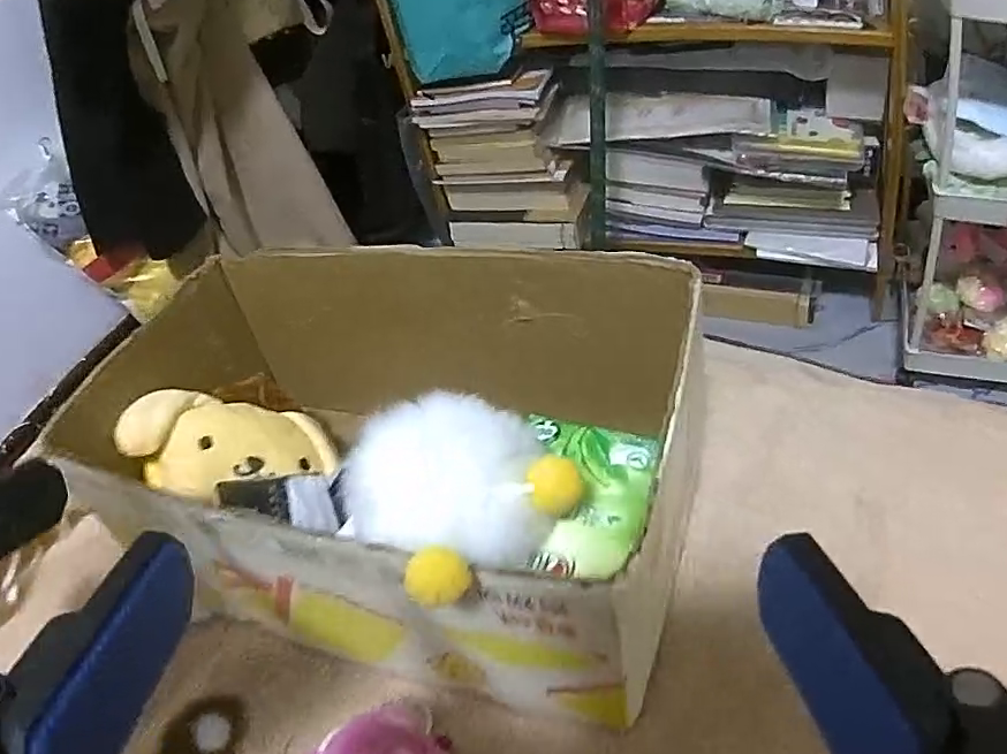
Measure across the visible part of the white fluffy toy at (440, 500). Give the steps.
Real size ≈ 5.1 cm
Edges: (399, 547), (518, 415)
Size in pixels = √((518 − 399)² + (547 − 415)²) = 178 px
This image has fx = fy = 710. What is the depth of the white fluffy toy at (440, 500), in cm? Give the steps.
Distance from the camera = focal length × real size ÷ size in pixels = 710 × 5.1 ÷ 178 = 20.3 cm
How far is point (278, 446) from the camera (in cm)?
31.5
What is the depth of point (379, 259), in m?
0.317
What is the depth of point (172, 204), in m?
1.002
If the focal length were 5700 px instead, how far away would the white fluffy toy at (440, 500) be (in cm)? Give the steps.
Distance from the camera = focal length × real size ÷ size in pixels = 5700 × 5.1 ÷ 178 = 163.3 cm
